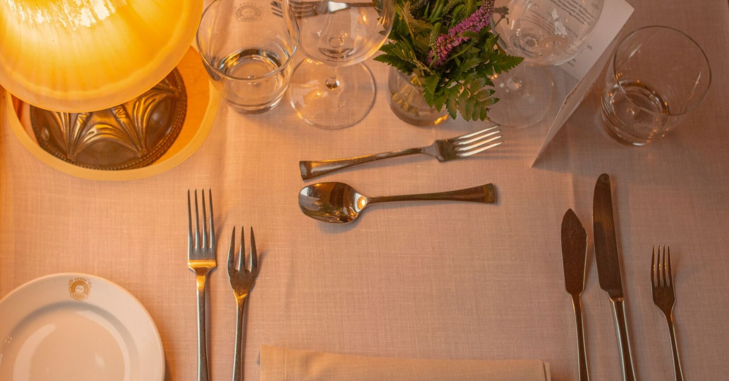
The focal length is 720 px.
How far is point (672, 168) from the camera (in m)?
0.637
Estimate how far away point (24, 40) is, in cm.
45.8
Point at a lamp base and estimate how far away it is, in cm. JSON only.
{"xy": [116, 128], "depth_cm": 62.2}
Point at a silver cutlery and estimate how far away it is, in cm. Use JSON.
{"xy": [433, 150], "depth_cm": 63.4}
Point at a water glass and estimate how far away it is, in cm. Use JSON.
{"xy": [653, 83], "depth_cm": 64.4}
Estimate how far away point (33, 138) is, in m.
0.614
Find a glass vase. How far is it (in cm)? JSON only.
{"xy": [412, 101], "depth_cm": 62.6}
